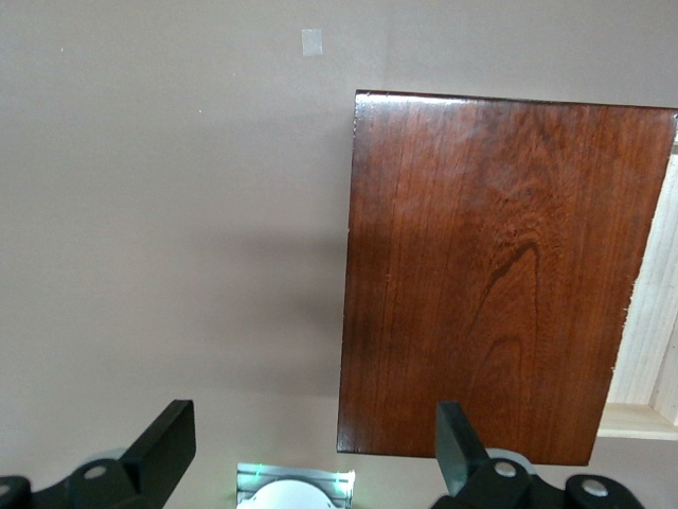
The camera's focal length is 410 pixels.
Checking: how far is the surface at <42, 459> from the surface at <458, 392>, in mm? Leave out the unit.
712
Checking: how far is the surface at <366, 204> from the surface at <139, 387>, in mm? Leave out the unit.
515
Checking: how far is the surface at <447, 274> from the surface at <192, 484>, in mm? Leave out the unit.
605
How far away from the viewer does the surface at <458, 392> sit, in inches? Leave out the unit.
15.4
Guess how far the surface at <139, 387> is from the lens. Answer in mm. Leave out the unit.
641
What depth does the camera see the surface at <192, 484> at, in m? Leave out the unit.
0.691
